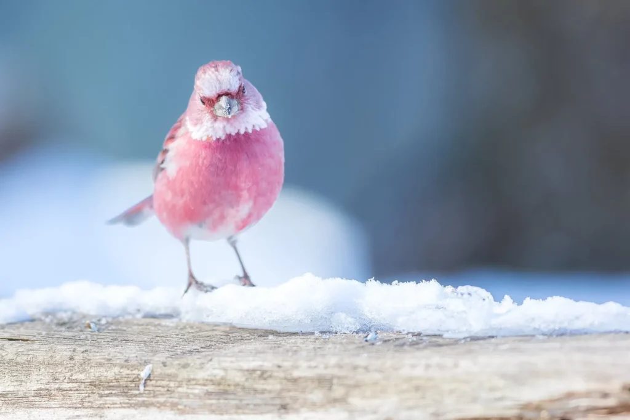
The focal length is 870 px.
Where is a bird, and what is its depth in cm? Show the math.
Pixel: (215, 166)
Opposite edges: (184, 293), (239, 66)
Size in pixels = √((239 - 184)² + (293 - 66)²) = 234 px
True size ≈ 10.3 cm
Depth = focal length × true size / size in pixels = 870 × 10.3 / 234 = 38.3 cm
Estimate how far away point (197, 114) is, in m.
0.385
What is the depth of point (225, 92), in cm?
37.6
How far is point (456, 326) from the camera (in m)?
0.309
